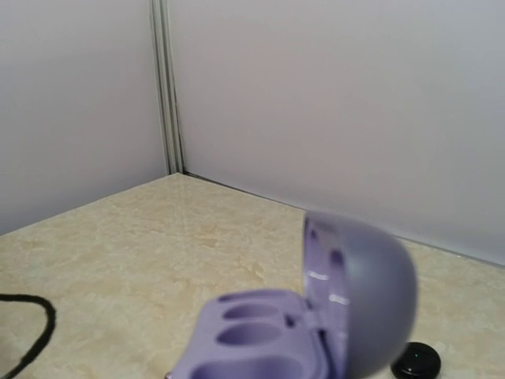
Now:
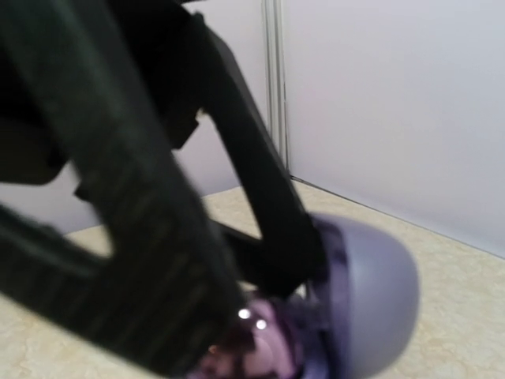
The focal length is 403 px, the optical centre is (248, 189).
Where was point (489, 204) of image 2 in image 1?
[355, 183]
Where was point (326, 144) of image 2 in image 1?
[214, 139]
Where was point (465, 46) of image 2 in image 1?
[325, 48]
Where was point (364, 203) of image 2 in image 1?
[251, 190]
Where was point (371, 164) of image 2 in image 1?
[254, 155]
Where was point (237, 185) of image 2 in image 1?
[137, 183]
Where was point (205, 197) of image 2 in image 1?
[106, 196]
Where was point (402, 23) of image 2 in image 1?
[272, 29]
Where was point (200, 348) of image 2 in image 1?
moved
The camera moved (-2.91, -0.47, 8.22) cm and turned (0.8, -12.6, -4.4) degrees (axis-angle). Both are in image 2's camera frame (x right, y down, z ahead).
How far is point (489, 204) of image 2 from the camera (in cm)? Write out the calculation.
Match in image 1: (355, 183)
Lens distortion: too large to triangulate
Depth ≈ 54.9 cm
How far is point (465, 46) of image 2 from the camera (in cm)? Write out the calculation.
Match in image 1: (325, 48)
Lens distortion: too large to triangulate
Depth ≈ 52.5 cm
